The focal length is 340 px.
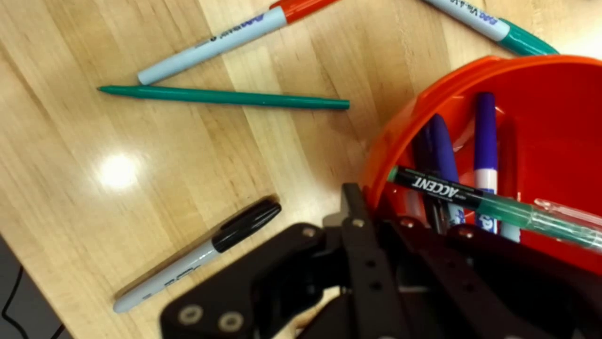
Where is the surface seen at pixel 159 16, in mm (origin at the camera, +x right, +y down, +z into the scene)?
(-81, -88, 197)

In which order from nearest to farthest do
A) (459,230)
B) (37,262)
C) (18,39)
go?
(459,230) < (18,39) < (37,262)

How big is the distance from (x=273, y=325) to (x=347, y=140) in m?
0.149

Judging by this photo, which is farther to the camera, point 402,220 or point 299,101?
point 299,101

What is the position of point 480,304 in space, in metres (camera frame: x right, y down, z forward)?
(0.041, 0.031, 0.079)

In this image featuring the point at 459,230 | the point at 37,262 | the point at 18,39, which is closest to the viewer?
the point at 459,230

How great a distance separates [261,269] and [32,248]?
21.3 cm

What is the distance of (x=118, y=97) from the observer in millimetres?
207

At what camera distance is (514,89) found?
0.561 ft

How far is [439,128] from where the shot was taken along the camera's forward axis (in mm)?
179

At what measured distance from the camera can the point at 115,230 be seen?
0.231 meters

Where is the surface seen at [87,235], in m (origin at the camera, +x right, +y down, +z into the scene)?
(-0.142, 0.044, 0.230)

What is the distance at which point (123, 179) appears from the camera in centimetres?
22.2

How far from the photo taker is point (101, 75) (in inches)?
7.98

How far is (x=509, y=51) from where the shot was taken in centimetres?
22.3

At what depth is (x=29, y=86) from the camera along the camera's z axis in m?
0.200

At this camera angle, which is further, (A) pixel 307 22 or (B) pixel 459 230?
(A) pixel 307 22

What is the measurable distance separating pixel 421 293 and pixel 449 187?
0.077m

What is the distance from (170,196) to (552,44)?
0.890 ft

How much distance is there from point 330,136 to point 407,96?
0.057 metres

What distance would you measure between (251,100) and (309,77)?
0.130 ft

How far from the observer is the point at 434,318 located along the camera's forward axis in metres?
0.085
